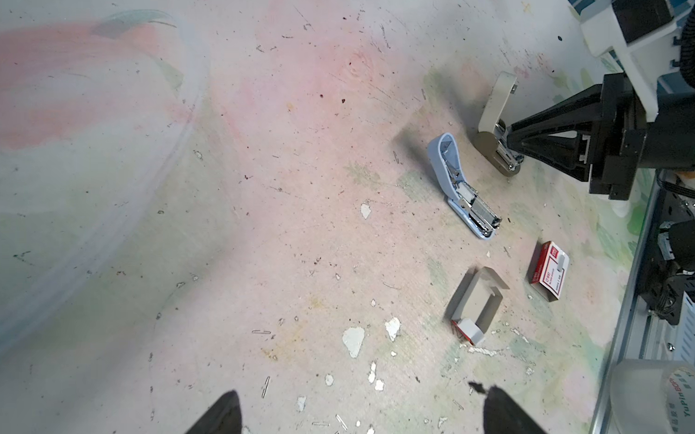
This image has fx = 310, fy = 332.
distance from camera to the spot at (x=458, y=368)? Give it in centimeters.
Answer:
26.5
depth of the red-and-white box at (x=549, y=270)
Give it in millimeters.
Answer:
315
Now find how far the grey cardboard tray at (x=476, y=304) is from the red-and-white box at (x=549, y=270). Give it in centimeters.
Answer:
9.8
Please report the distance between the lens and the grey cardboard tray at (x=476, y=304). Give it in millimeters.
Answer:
286
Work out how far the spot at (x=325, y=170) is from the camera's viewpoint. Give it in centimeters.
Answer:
26.9
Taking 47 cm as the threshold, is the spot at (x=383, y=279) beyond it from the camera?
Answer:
No.
